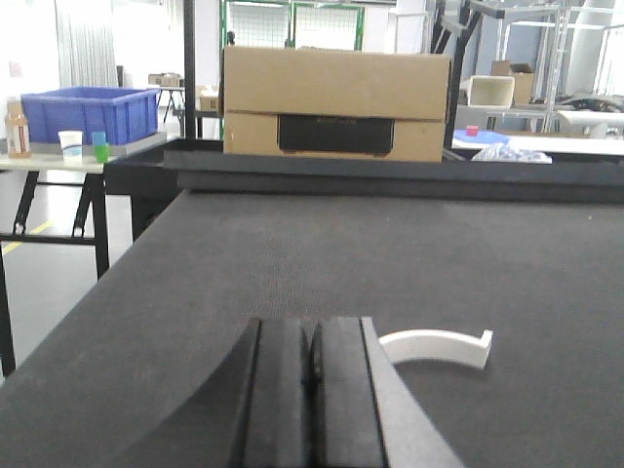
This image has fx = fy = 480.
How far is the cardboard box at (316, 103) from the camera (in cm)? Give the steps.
Physical size ~ 45.0 cm
Opposite edges: (224, 99), (445, 109)
Apparent size = sqrt((445 - 224)**2 + (109 - 99)**2) = 221 px
Depth = focal length * physical size / apparent size = 480 * 45.0 / 221 = 97.7 cm
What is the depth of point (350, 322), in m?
0.109
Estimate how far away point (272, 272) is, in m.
0.604
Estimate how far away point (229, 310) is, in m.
0.507
